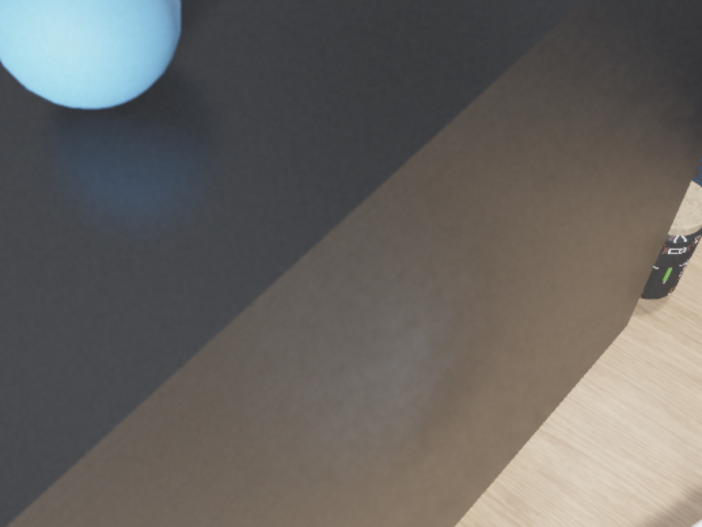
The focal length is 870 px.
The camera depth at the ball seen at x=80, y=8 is 247 millimetres.
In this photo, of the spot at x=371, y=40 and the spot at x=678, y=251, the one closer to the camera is the spot at x=371, y=40.
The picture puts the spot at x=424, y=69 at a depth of 294 millimetres.
